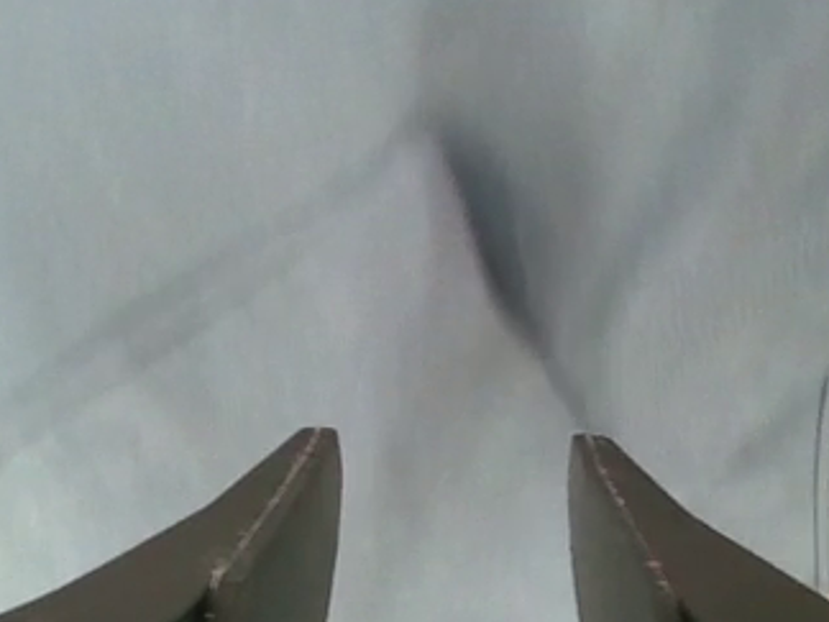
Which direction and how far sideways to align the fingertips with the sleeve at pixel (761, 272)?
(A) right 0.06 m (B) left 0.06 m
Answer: A
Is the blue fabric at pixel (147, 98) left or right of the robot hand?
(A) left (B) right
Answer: A
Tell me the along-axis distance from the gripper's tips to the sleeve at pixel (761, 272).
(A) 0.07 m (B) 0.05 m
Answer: B
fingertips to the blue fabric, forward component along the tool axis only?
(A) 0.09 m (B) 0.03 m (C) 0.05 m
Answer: A
